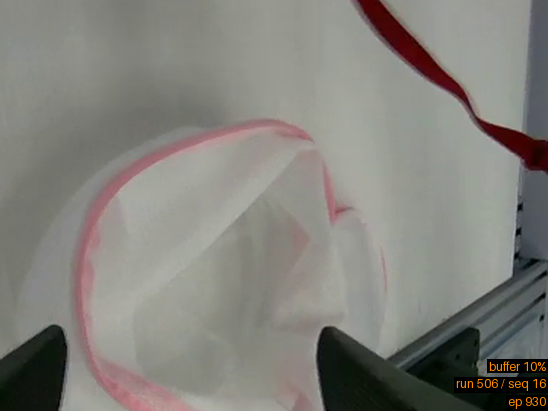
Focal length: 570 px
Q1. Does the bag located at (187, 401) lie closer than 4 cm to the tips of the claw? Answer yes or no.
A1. no

